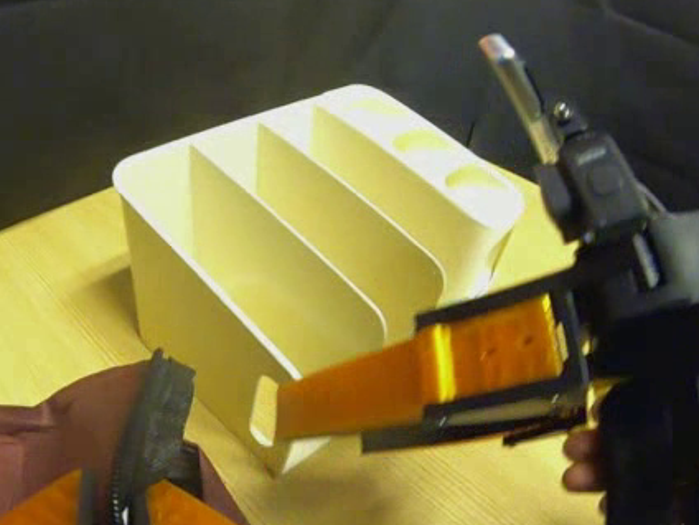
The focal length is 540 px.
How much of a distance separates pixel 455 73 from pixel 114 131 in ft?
2.97

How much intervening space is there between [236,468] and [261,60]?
57.5 cm

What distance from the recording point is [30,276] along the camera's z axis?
506 millimetres

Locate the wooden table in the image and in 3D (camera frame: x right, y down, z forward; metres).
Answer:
(12, 326), at (-0.337, 0.076, 0.449)

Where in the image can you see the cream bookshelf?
(315,235)

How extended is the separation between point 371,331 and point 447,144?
0.889 feet

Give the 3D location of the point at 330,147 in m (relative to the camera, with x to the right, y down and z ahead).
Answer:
(-0.015, -0.138, 0.565)

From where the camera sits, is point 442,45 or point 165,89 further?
point 442,45

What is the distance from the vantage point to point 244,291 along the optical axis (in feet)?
1.59

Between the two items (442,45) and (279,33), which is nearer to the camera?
(279,33)

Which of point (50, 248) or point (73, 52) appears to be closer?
point (73, 52)

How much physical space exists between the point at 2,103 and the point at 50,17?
0.372 feet

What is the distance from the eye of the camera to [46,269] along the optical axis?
1.704 feet

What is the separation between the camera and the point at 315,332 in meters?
0.44

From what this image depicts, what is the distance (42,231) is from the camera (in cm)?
56.1

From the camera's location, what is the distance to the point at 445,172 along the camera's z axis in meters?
0.53

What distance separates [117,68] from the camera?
0.50m

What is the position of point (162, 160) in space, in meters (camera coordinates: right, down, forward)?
(-0.151, -0.097, 0.409)

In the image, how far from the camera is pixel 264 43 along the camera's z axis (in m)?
0.66
